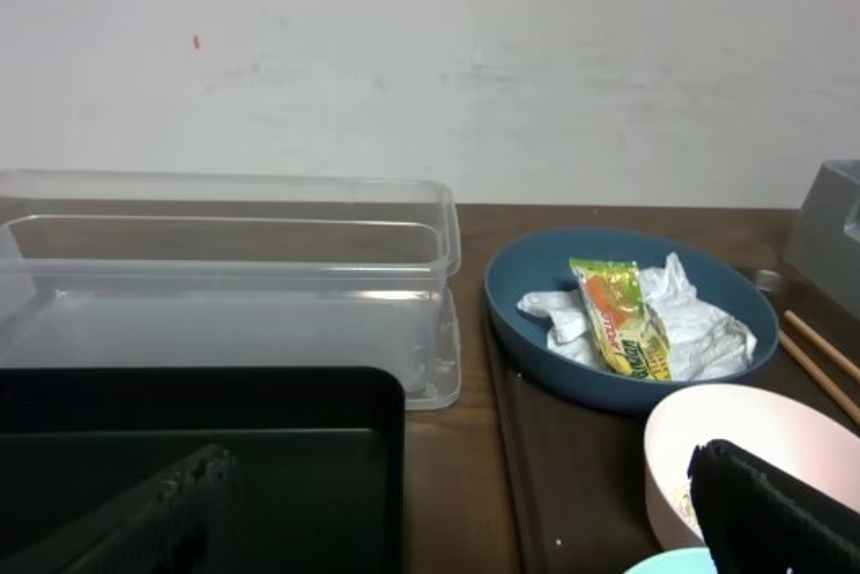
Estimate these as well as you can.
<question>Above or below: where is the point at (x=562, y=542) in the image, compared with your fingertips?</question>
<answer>The point at (x=562, y=542) appears below the fingertips in the image.</answer>
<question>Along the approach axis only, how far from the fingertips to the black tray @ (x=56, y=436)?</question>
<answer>16.0cm.</answer>
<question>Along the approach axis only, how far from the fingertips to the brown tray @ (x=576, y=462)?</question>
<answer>15.8cm.</answer>
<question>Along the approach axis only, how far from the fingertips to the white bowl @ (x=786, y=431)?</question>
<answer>14.9cm.</answer>
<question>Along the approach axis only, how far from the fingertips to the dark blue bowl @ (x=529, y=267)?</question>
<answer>33.0cm.</answer>
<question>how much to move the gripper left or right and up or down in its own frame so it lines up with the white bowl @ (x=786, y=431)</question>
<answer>Aligning the claw with the white bowl @ (x=786, y=431) in the tool frame takes 17.5cm to the right and 12.4cm down.</answer>
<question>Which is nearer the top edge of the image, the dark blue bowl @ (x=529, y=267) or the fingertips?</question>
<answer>The dark blue bowl @ (x=529, y=267) is closer to the top edge than the fingertips.</answer>
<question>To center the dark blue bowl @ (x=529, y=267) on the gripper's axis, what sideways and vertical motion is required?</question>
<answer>It's 5.5cm to the right and 10.9cm down in the gripper's frame.</answer>
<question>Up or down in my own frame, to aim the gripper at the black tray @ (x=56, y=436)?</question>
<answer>In the gripper frame, pointing straight at the black tray @ (x=56, y=436) requires the gripper to move down.</answer>
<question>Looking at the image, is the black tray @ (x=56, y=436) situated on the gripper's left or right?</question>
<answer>The answer is left.</answer>
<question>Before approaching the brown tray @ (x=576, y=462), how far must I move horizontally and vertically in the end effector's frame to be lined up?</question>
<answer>The alignment correction needed for the brown tray @ (x=576, y=462) in the gripper frame is 6.6cm to the right and 15.5cm down.</answer>
